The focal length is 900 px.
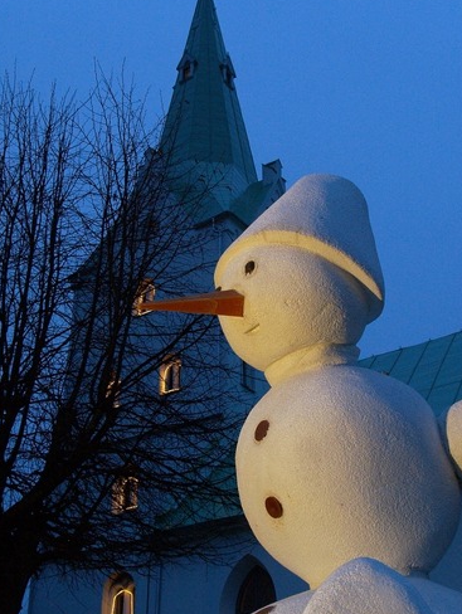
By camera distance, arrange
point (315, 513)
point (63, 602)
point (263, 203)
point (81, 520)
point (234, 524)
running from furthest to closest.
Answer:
1. point (263, 203)
2. point (63, 602)
3. point (234, 524)
4. point (81, 520)
5. point (315, 513)

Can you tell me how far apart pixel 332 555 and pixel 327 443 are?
0.69 meters

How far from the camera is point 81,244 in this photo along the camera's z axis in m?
10.9

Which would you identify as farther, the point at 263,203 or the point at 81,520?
the point at 263,203

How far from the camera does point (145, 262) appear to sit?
10626 millimetres

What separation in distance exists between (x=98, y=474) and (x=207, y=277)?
8319 millimetres

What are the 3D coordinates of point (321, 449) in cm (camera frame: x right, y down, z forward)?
(56, 88, 547)

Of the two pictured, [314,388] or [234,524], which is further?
[234,524]

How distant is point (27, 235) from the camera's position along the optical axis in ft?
34.3

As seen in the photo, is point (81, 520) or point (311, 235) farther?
point (81, 520)

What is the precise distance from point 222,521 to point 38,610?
22.1 ft

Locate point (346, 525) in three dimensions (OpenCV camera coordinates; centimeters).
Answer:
(70, 132, 539)

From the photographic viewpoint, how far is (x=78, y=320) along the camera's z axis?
10.9 meters

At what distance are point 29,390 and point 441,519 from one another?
5.20 metres

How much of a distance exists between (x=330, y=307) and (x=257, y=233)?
0.79 meters

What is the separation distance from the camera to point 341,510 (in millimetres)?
5393

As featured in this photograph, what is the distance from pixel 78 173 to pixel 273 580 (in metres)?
7.63

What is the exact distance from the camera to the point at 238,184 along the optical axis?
23.5 m

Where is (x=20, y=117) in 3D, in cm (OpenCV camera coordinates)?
(-263, -237, 1143)

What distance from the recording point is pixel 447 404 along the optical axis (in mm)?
14665

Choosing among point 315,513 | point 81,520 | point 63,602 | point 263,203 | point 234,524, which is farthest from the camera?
point 263,203

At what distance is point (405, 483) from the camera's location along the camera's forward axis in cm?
548

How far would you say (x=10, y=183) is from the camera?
10.8 meters
